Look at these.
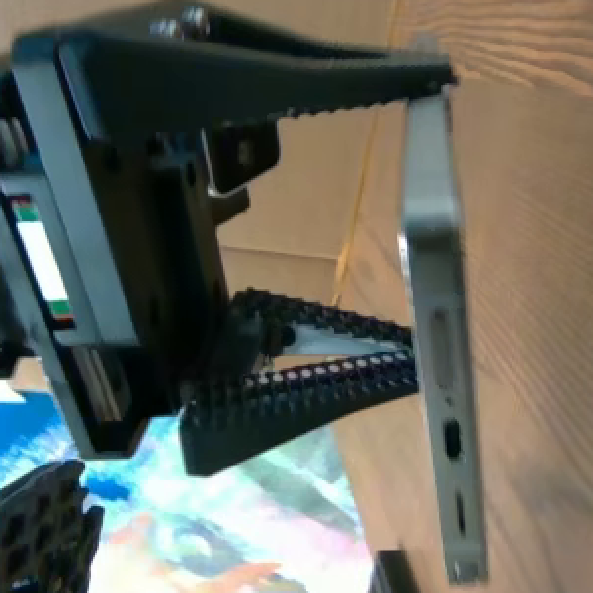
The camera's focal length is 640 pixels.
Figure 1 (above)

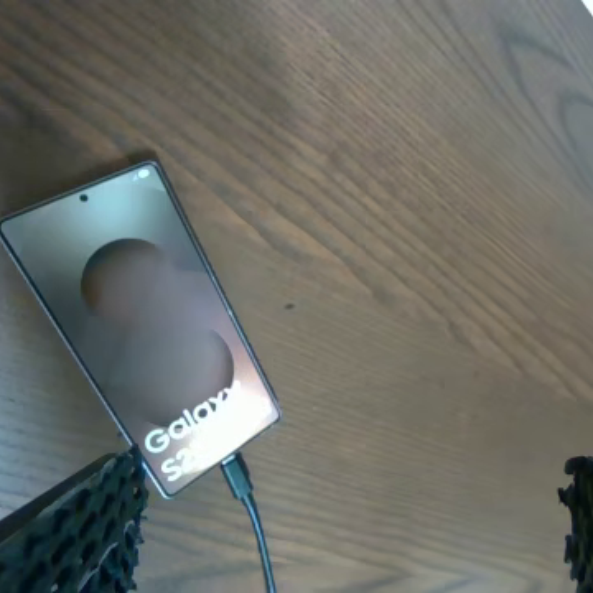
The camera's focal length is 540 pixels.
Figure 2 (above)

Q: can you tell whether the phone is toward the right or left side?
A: left
